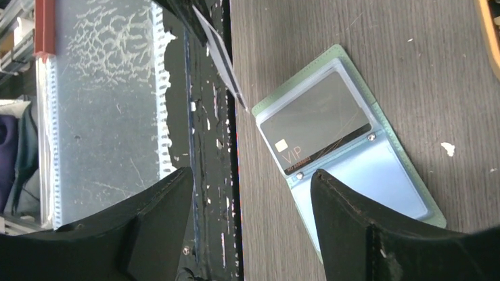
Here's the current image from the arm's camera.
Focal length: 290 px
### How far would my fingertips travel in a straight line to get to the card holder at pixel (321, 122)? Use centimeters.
11.0 cm

